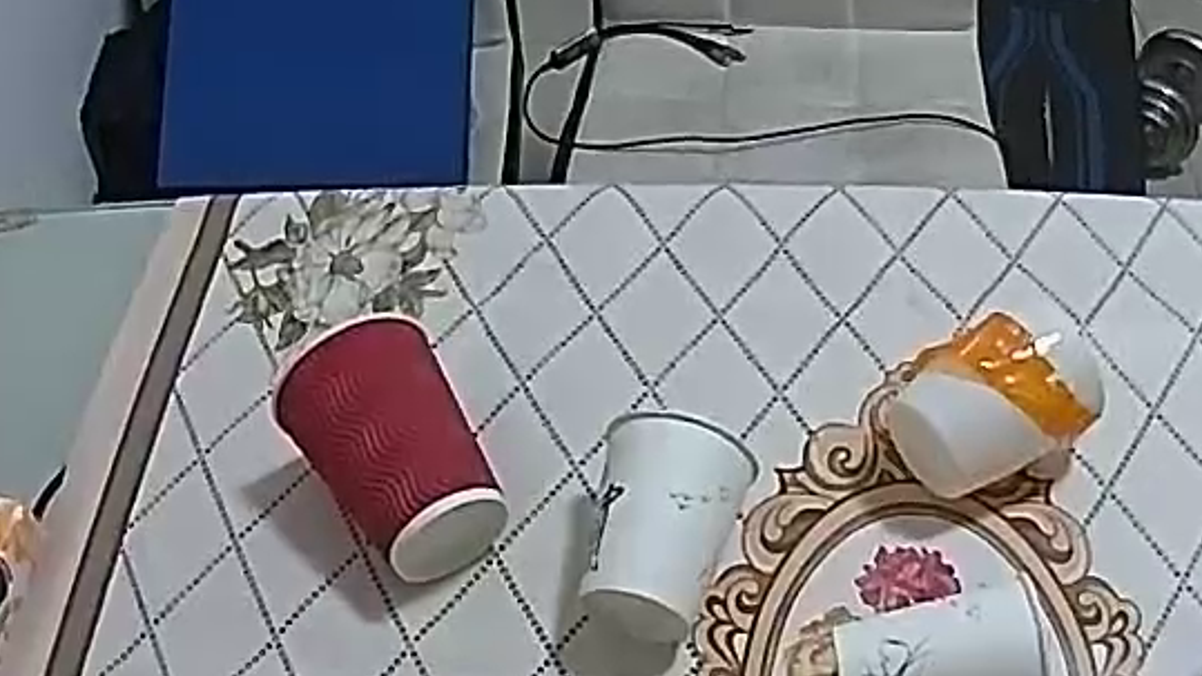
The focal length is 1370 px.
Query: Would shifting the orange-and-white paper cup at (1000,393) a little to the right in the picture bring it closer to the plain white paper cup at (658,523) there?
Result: no
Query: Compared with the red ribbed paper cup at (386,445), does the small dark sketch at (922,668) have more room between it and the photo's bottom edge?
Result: no
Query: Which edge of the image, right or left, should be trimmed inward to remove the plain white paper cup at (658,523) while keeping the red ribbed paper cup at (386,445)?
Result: right
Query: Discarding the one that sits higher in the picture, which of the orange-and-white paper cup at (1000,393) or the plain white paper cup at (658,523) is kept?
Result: the plain white paper cup
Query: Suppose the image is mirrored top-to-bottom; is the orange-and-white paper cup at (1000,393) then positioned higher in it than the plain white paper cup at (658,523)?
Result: no
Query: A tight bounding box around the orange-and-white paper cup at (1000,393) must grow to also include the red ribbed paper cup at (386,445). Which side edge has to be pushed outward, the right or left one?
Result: left
